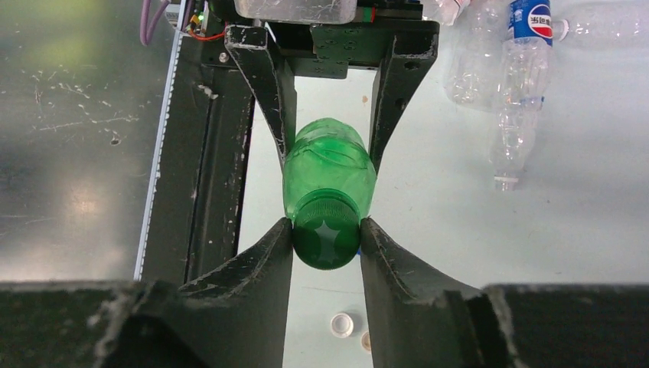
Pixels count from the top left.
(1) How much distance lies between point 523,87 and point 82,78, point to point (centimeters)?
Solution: Approx. 64.3 centimeters
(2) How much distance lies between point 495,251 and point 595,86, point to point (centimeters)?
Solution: Approx. 32.3 centimeters
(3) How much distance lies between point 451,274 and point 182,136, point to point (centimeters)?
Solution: Approx. 43.8 centimeters
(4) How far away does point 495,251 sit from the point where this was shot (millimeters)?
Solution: Approx. 479 millimeters
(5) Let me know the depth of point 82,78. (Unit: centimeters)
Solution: Approx. 48.6 centimeters
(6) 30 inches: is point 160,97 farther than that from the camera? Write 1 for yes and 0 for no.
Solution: 0
